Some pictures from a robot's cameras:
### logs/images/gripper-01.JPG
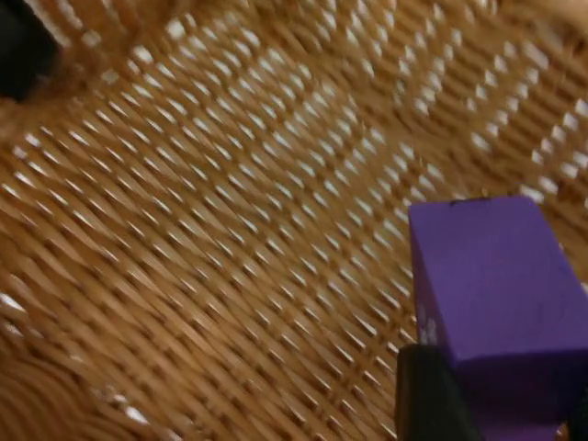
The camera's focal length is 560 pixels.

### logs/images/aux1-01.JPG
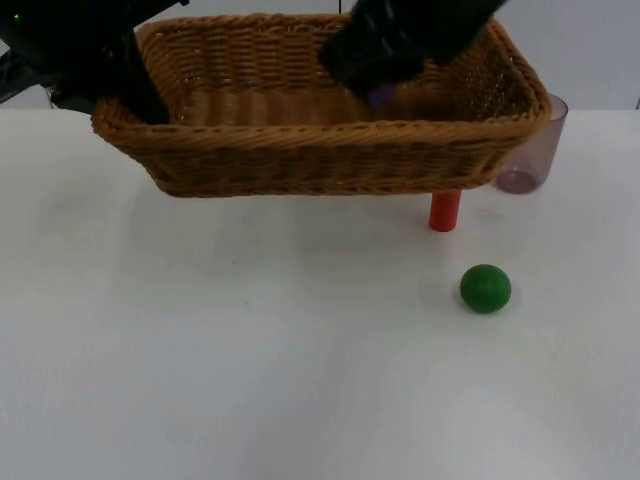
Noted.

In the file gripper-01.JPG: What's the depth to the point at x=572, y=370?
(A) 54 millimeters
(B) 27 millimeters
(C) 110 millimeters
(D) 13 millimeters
C

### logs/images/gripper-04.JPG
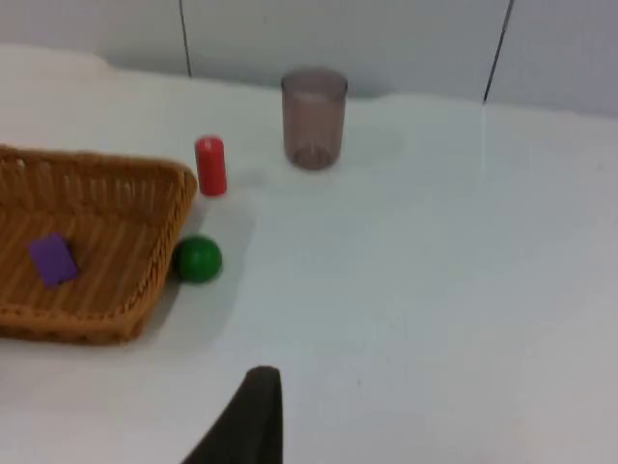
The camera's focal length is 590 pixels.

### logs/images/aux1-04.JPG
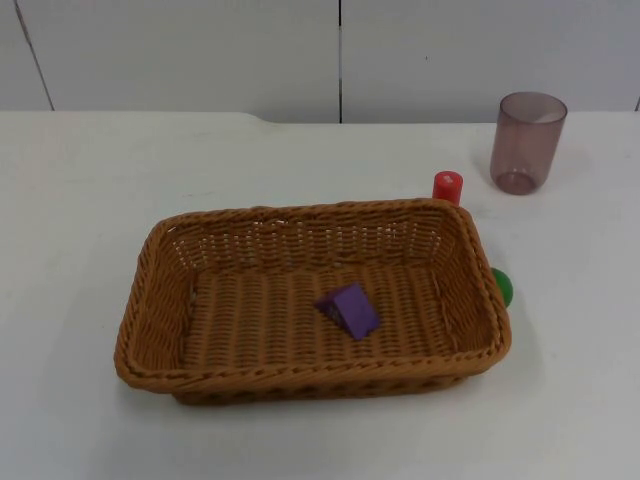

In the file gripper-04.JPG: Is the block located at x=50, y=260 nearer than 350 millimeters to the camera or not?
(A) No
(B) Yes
A

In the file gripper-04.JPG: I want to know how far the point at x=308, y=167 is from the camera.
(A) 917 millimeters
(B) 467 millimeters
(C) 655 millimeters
C

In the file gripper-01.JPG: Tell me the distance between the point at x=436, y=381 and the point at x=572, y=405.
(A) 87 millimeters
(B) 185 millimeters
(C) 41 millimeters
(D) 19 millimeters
C

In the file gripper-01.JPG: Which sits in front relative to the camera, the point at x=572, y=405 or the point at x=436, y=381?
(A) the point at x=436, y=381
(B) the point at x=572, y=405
A

